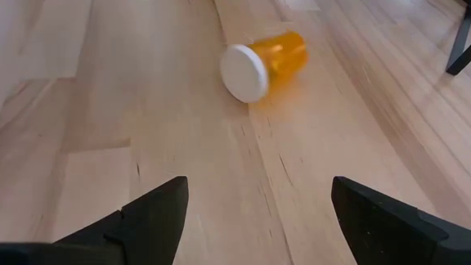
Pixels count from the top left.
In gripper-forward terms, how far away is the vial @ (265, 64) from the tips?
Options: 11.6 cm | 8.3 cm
11.6 cm
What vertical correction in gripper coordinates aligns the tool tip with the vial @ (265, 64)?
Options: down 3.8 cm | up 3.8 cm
up 3.8 cm
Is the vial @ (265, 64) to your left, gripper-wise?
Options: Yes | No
No
